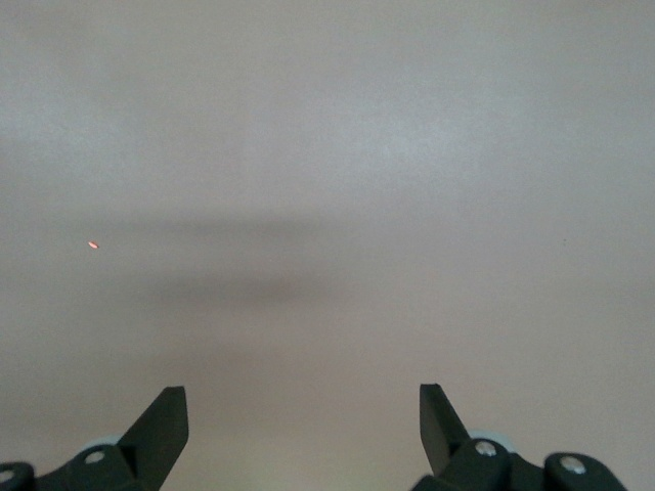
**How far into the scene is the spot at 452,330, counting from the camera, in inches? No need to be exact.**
24 in

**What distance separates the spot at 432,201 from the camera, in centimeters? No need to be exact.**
57 cm

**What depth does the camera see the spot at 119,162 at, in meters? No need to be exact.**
0.57 m

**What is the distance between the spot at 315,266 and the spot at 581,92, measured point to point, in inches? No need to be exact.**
18 in

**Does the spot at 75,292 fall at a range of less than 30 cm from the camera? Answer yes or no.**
No

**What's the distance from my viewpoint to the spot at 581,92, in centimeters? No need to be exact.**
54 cm

